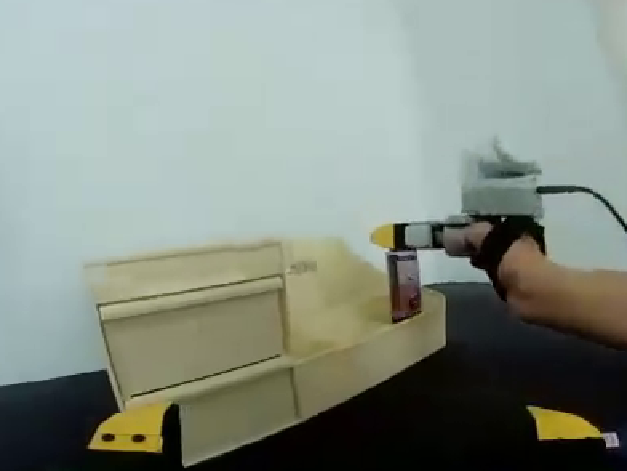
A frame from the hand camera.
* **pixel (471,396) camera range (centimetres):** 24
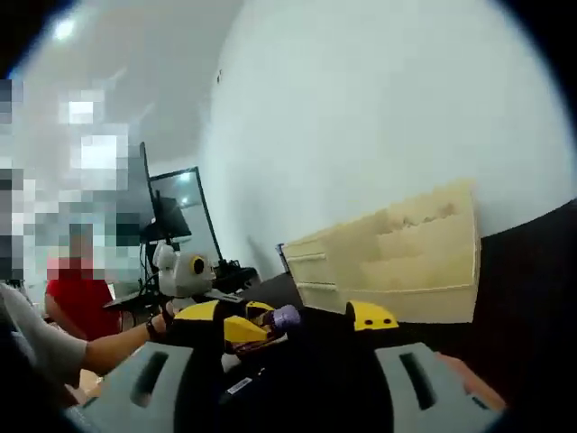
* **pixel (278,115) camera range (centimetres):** 75
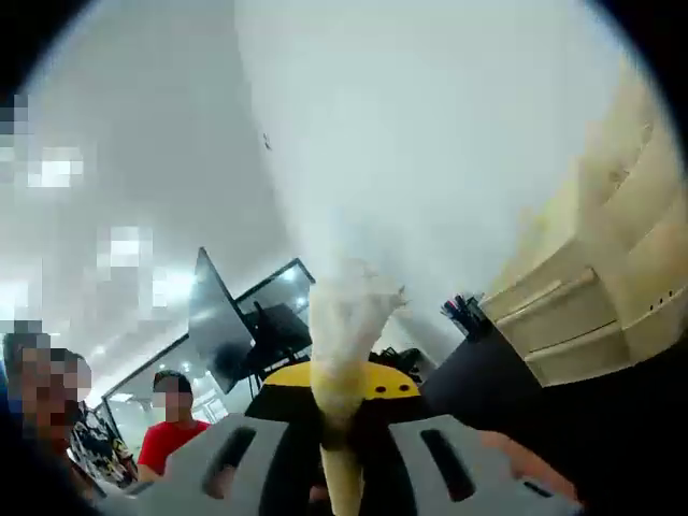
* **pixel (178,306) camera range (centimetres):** 199
